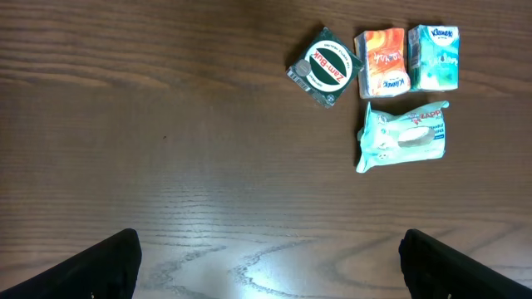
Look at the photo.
the dark green Zam-Buk packet width across (m) ... 0.060
the orange pack z-depth (m) ... 0.300
camera depth of the dark green Zam-Buk packet (m) ... 0.298
